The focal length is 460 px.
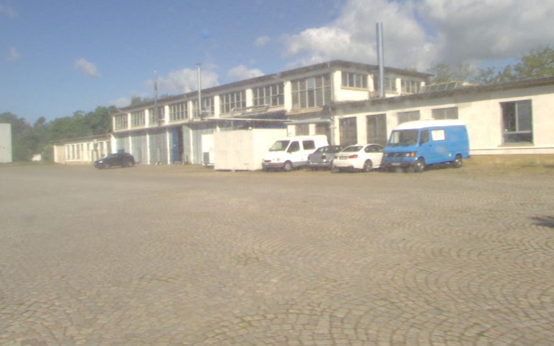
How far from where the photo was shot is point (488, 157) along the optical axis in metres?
25.7

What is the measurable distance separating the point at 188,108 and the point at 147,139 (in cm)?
1033

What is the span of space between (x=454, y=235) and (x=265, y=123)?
83.3ft

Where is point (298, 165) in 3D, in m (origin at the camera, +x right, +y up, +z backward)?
(1.29, 0.49, -28.39)

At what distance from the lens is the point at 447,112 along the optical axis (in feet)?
89.6

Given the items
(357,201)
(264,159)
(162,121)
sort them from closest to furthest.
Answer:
(357,201), (264,159), (162,121)

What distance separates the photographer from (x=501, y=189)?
14.1m

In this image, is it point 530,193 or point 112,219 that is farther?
point 530,193

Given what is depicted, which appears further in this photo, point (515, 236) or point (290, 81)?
point (290, 81)

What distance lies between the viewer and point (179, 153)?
168ft

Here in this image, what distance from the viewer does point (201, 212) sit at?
10.8 meters

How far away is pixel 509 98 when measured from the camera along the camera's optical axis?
24.6m

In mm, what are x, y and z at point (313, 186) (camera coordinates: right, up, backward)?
(1260, -449, -15868)

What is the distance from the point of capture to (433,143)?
22417 millimetres

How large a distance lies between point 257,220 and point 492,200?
20.5ft

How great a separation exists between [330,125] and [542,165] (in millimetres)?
15623

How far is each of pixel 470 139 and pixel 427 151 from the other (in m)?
5.76

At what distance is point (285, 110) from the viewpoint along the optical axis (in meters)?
37.3

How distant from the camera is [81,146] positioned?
7300 centimetres

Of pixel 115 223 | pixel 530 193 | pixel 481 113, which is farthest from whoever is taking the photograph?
pixel 481 113

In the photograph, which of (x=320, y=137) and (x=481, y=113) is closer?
(x=481, y=113)

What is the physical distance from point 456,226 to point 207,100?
4005 cm

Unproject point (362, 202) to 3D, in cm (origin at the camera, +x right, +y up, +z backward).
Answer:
(211, -70, -1146)
